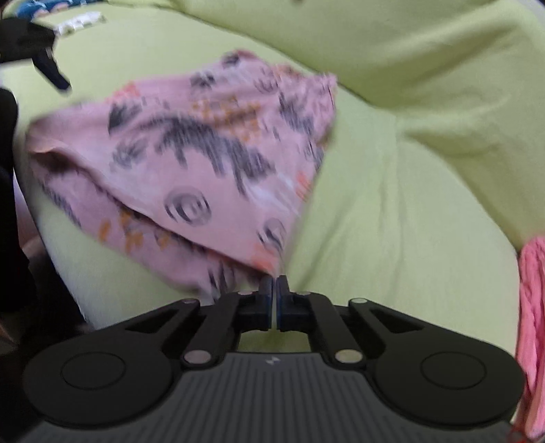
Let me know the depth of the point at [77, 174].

~17.2 centimetres

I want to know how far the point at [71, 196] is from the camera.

~16.3 centimetres

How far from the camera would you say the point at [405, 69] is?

~41.9 centimetres

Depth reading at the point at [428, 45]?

~35.0 centimetres

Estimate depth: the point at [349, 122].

~40.1 centimetres

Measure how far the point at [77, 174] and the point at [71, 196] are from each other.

~2.2 centimetres

